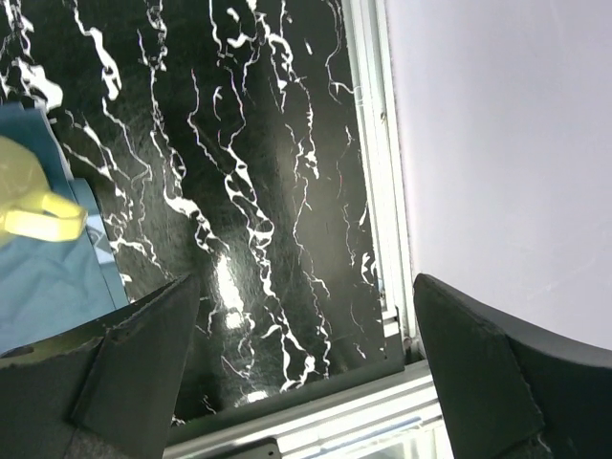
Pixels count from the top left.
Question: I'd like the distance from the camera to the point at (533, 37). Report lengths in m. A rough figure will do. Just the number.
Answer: 0.22

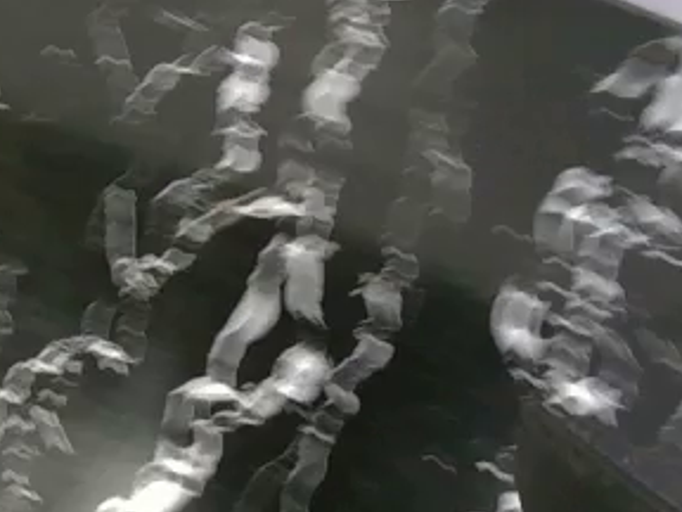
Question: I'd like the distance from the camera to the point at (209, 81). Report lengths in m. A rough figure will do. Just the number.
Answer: 0.37

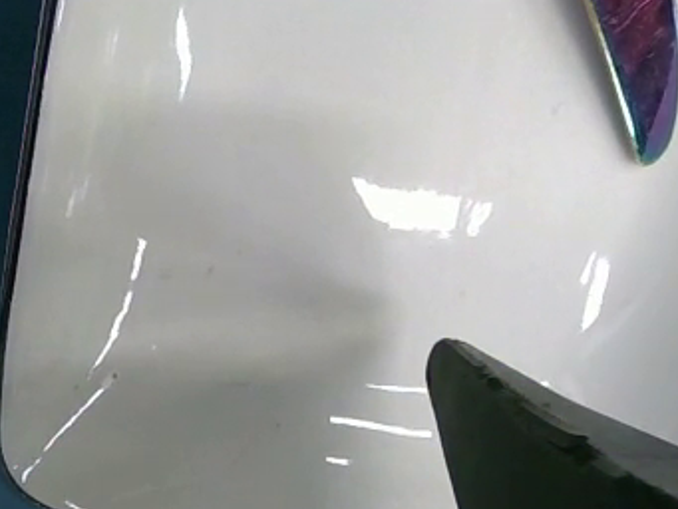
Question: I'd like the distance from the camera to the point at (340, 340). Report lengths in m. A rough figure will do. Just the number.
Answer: 0.17

